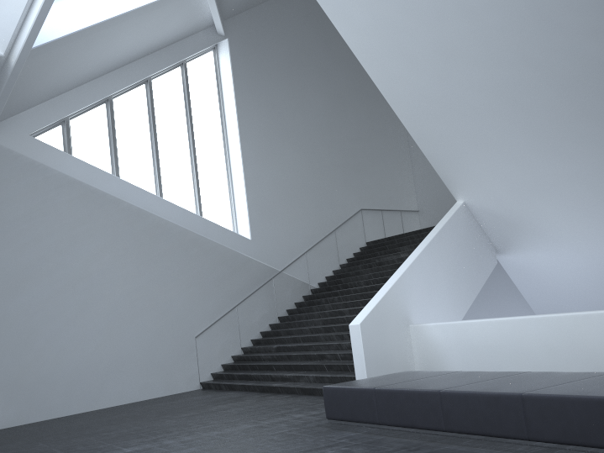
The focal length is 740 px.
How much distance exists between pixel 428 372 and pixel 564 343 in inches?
99.6

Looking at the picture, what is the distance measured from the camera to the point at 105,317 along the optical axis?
16.8 m

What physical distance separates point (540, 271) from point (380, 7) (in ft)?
29.2

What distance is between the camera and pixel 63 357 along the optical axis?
1587cm

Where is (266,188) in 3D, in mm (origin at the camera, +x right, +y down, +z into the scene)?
(-1019, -1090, 21401)

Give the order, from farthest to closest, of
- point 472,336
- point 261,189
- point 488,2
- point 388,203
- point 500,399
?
point 388,203 > point 261,189 > point 472,336 > point 488,2 > point 500,399

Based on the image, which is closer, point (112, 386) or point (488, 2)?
point (488, 2)

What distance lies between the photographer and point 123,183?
17.7 metres

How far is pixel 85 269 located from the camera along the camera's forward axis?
1660 centimetres

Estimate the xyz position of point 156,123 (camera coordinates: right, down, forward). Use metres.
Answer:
(-3.86, -2.74, 19.58)

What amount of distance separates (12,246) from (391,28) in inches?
349

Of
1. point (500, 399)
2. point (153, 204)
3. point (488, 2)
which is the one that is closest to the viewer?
point (500, 399)

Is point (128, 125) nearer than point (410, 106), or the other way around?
point (410, 106)

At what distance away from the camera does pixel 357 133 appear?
25.1 metres

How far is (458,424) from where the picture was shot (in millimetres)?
7908

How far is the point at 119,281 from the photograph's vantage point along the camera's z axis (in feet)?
56.5

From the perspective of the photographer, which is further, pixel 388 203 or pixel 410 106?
pixel 388 203

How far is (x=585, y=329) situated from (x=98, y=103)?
40.9ft

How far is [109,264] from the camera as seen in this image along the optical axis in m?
17.1

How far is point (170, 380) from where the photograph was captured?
58.5 ft

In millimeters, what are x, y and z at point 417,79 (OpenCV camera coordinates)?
(2225, -2827, 14328)

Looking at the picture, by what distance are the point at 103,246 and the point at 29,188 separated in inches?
85.0

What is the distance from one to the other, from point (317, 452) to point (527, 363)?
4.89 m
